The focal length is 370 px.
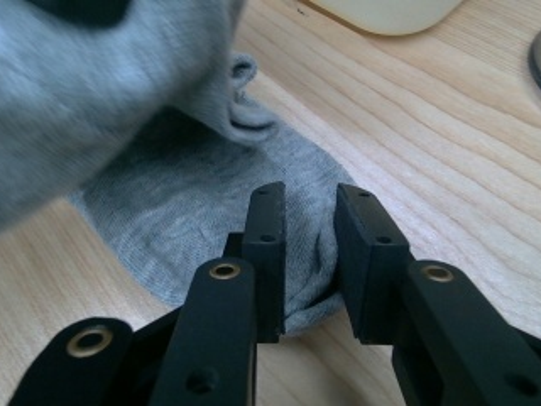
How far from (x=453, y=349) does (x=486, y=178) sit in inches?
3.41

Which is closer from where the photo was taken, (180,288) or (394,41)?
(180,288)

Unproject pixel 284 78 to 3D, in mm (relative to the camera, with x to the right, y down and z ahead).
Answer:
(6, -50, 148)

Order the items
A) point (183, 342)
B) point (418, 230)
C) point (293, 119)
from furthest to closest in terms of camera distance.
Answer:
point (293, 119)
point (418, 230)
point (183, 342)

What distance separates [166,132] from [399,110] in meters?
0.086

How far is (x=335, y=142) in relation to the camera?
0.131 meters

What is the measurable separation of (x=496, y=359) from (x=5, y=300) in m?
0.135

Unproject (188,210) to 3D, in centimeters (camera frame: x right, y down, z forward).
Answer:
(-2.4, 0.2, 10.8)

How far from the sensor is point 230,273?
7.0 cm

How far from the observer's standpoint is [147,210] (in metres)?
0.109

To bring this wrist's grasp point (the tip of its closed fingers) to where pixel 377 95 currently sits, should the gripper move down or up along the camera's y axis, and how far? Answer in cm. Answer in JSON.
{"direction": "up", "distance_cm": 4.7}

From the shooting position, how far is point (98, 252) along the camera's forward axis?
12.0 cm

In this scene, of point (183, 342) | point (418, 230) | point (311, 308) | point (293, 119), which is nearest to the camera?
point (183, 342)

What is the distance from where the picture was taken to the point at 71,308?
4.53 inches

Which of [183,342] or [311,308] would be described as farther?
[311,308]

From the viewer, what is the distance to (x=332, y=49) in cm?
15.2

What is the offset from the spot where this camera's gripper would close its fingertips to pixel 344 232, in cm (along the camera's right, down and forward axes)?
(0.6, 0.1, -2.4)

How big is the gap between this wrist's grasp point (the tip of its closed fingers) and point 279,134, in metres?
0.032

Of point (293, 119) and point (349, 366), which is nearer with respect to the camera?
point (349, 366)

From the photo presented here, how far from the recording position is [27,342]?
0.112m

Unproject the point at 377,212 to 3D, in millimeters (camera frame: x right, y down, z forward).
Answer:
(25, 2, 84)

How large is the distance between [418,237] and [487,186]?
30 mm

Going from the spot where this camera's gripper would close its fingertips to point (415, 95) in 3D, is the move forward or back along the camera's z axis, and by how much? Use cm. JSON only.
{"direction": "forward", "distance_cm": 2.4}

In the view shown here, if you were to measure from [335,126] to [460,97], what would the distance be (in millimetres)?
48

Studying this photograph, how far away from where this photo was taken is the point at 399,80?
0.141 metres

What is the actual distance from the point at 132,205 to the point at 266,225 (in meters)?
0.051

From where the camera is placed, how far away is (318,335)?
0.327 ft
